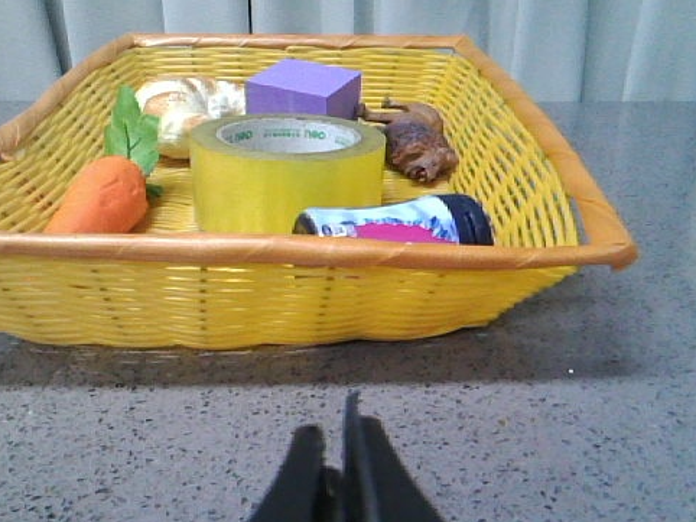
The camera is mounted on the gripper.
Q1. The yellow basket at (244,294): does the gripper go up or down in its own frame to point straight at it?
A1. Down

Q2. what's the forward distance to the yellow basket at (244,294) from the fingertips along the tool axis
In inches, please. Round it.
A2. Approx. 6 inches

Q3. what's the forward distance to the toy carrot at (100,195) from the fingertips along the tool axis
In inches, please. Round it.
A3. Approx. 10 inches

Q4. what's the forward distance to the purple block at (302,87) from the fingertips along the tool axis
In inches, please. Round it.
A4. Approx. 15 inches

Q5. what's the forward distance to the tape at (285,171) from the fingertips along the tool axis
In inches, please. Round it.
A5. Approx. 10 inches

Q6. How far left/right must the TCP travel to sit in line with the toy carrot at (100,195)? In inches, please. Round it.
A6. Left by 5 inches

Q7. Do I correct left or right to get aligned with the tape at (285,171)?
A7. Left

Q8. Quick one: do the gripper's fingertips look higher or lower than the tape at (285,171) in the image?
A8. Lower

